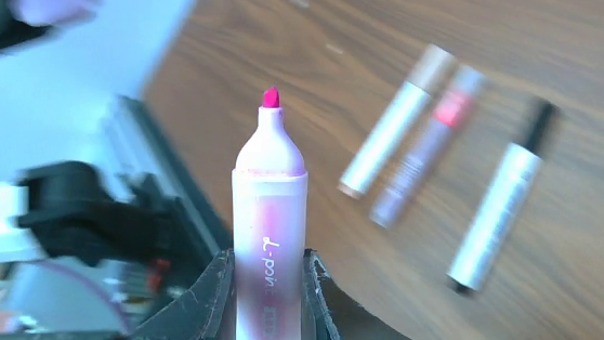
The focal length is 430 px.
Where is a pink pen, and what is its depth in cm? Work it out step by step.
Location: (268, 175)
Endpoints: (234, 233), (304, 233)
Size in pixels = 304 - 234 = 70 px
Real size: about 2.2 cm
Depth = focal length * real size / size in pixels = 430 * 2.2 / 70 = 13.5 cm
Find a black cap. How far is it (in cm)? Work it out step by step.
Location: (545, 110)
Endpoints: (528, 148), (549, 102)
Size in pixels = sqrt((549 - 528)^2 + (148 - 102)^2) = 51 px
Real size: about 3.0 cm
Depth = focal length * real size / size in pixels = 430 * 3.0 / 51 = 25.3 cm
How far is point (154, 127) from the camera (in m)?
0.590
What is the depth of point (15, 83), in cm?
58.7
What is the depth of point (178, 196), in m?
0.496
